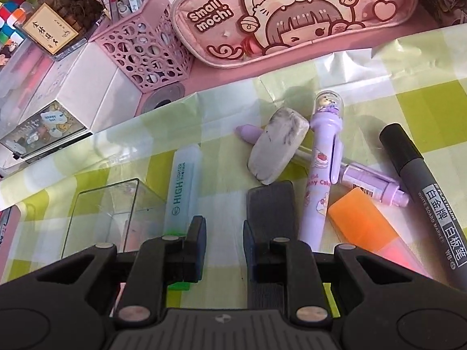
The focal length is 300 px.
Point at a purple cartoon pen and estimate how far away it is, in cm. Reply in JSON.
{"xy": [327, 117], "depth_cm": 17.3}
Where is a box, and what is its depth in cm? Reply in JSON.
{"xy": [83, 95], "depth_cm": 26.8}
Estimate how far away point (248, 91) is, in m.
0.25
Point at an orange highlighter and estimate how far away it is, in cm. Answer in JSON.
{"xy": [354, 213], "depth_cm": 15.1}
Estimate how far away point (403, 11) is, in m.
0.21
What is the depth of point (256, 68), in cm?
27.2
